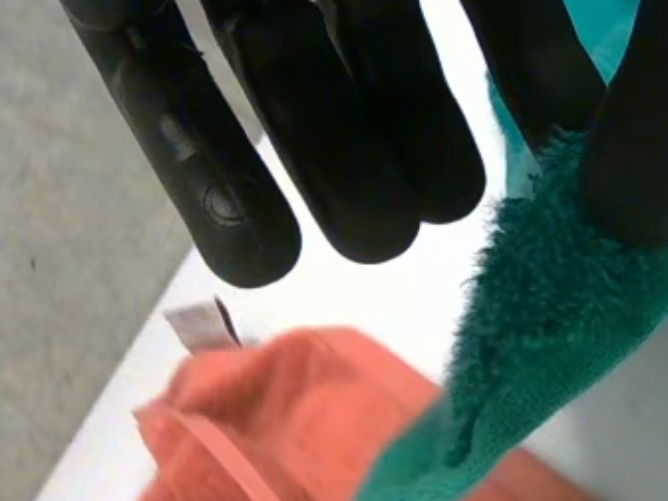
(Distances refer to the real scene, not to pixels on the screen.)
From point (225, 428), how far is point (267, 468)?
0.032 m or so.
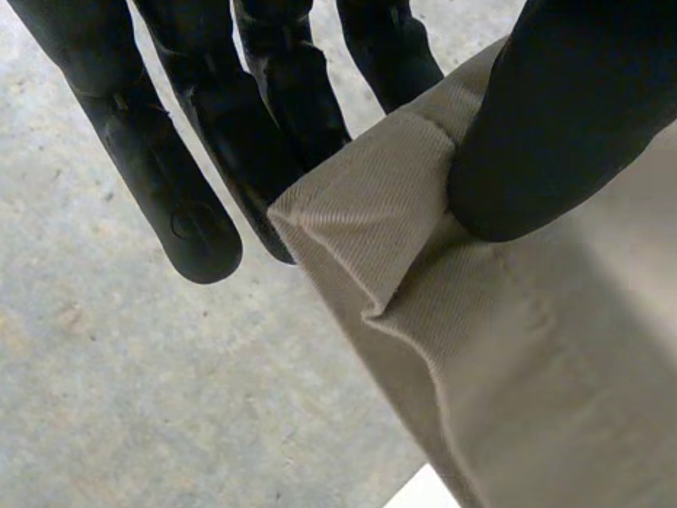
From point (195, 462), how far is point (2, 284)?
0.286 m or so.
